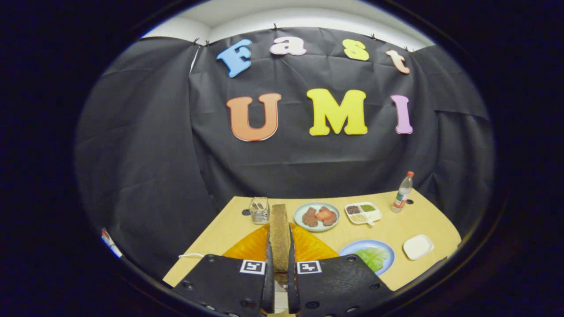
### What's the distance from my viewpoint to the blue plate at (352, 249)? Answer in mm. A rough figure will do. Answer in JSON.
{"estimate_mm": 339}

### For this image, determine the depth of the spot at (188, 145). Answer in mm. A rough figure will do. Answer in JSON.
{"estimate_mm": 730}

### Depth reading at the spot at (241, 210)? Answer in mm. A rough figure will do. Answer in JSON.
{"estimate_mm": 660}

### What depth does the camera see the orange mat at (308, 248) at? Answer in mm. A rough figure will do. Answer in JSON.
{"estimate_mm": 85}

### How far from the camera would you say the spot at (235, 257) is? Answer in mm. A rough figure will do. Answer in JSON.
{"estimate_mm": 68}

